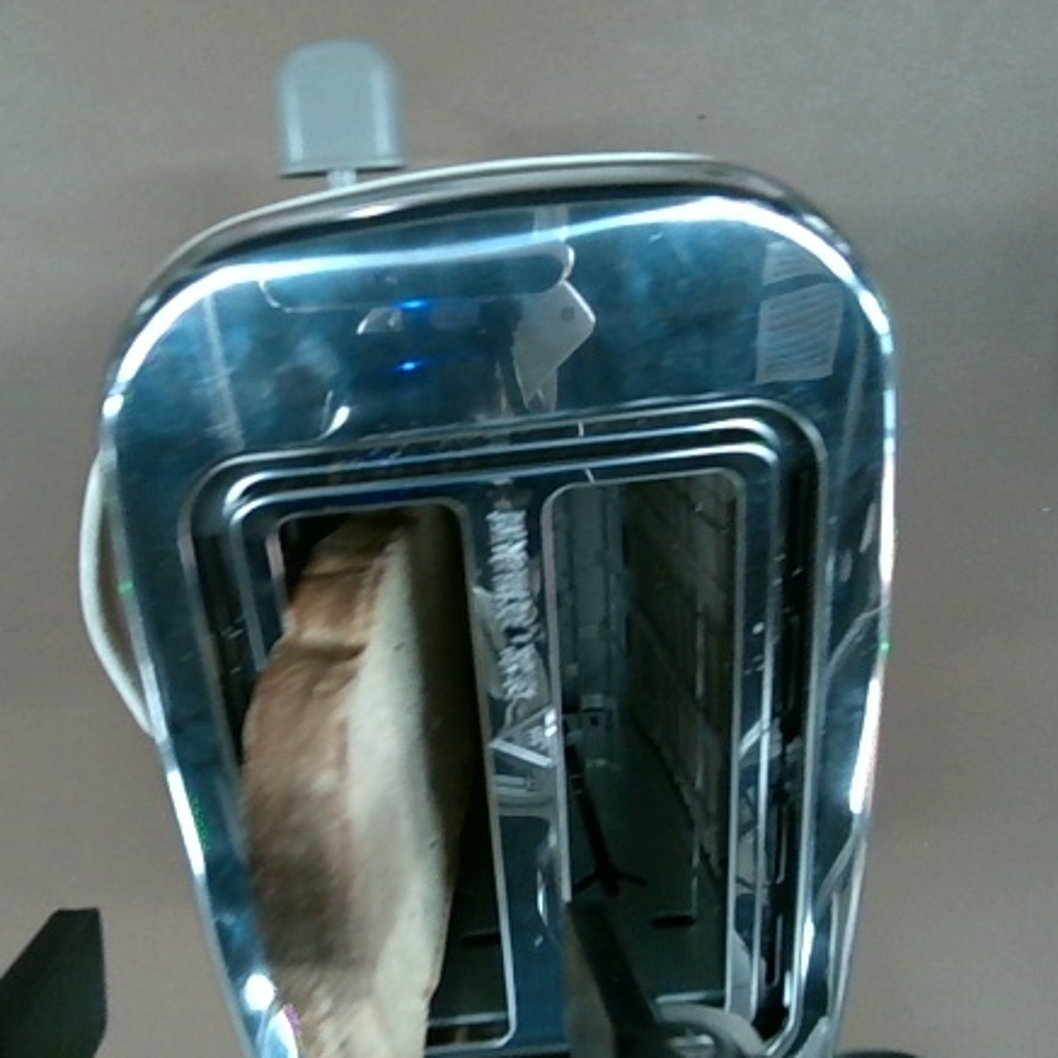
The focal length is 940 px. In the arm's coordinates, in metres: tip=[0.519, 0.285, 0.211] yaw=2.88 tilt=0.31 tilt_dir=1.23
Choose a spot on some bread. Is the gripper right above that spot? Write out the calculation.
Bread: pixel (364, 756)
Spot straight below the gripper: (336, 938)
Offset right in the image ≈ 0.006 m
Offset up in the image ≈ 0.029 m
Image right, in the arm's axes = (cos(yaw), sin(yaw)) = (cos(2.88), sin(2.88)) = (-0.966, 0.259)
Image up, in the arm's axes = (-sin(yaw), cos(yaw)) = (-0.259, -0.966)
Move = offset right × image right + offset up × image up = 0.006 × (-0.966, 0.259) + 0.029 × (-0.259, -0.966) = (-0.013, -0.026) m
Target = tip + move = (0.519, 0.285) + (-0.013, -0.026) = (0.506, 0.259) m
Distance to move = √((-0.013)² + (-0.026)²) = 0.029 m
Lined up (within 0.02 m)? 0.029 ≥ 0.02, so no
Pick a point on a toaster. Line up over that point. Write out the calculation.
Toaster: pixel (611, 361)
Spot straight below the gripper: (336, 938)
Offset right in the image ≈ 0.050 m
Offset up in the image ≈ 0.093 m
Image right, in the arm's axes = (cos(yaw), sin(yaw)) = (cos(2.88), sin(2.88)) = (-0.966, 0.259)
Image up, in the arm's axes = (-sin(yaw), cos(yaw)) = (-0.259, -0.966)
Move = offset right × image right + offset up × image up = 0.050 × (-0.966, 0.259) + 0.093 × (-0.259, -0.966) = (-0.072, -0.077) m
Target = tip + move = (0.519, 0.285) + (-0.072, -0.077) = (0.447, 0.208) m
Distance to move = √((-0.072)² + (-0.077)²) = 0.105 m
Lined up before moving (within 0.02 m)? 0.105 ≥ 0.02, so no
